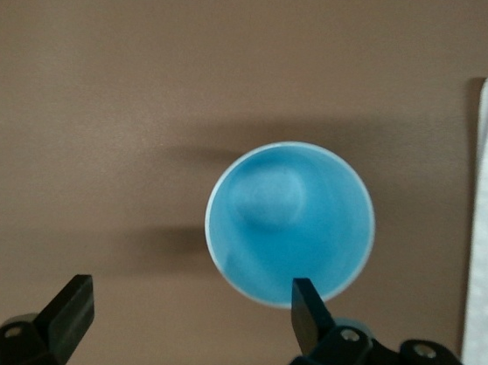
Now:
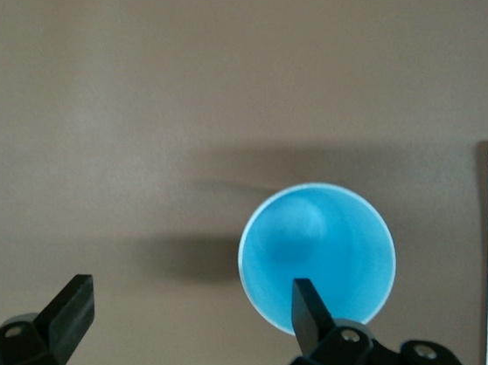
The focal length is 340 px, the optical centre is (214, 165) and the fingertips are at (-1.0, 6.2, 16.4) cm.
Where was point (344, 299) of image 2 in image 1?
[321, 266]
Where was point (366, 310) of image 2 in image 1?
[342, 275]
